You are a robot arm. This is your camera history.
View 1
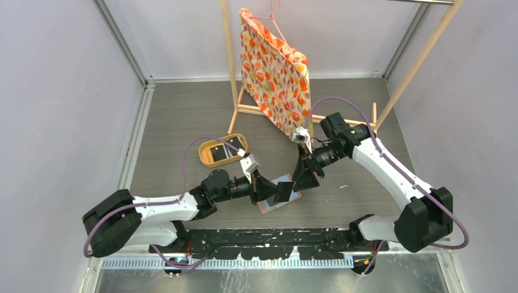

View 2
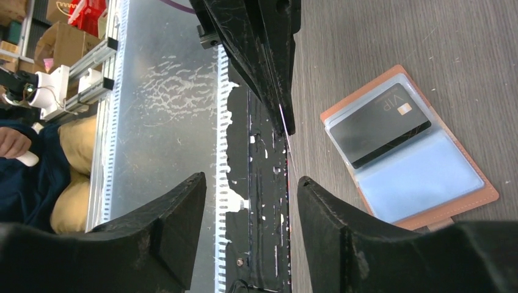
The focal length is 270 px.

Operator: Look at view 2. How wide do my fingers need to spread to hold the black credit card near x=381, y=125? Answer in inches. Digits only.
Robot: 2.1
